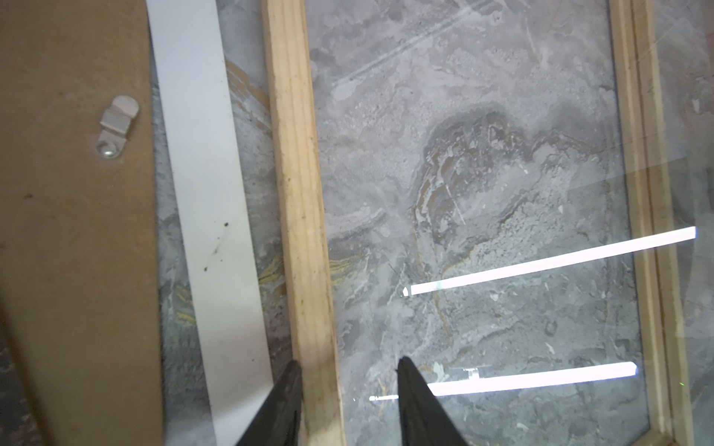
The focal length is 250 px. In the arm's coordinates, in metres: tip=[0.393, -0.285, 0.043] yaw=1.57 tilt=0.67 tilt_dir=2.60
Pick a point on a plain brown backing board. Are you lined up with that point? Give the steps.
Plain brown backing board: pixel (78, 212)
Spot straight below the gripper: (339, 363)
Offset right in the picture ≈ -0.091 m
Offset up in the picture ≈ 0.056 m
Picture right, in the arm's axes = (cos(yaw), sin(yaw)) = (cos(1.57), sin(1.57)) = (0.001, 1.000)
Picture up, in the arm's axes = (-sin(yaw), cos(yaw)) = (-1.000, 0.001)
Move = offset right · picture right + offset up · picture up = -0.091 · (0.001, 1.000) + 0.056 · (-1.000, 0.001) = (-0.056, -0.091) m
Target = tip + move = (0.393, -0.285) + (-0.056, -0.091) = (0.337, -0.376) m
Distance to move = √((-0.056)² + (-0.091)²) = 0.107 m
Lined up (within 0.02 m)? 0.107 ≥ 0.02, so no
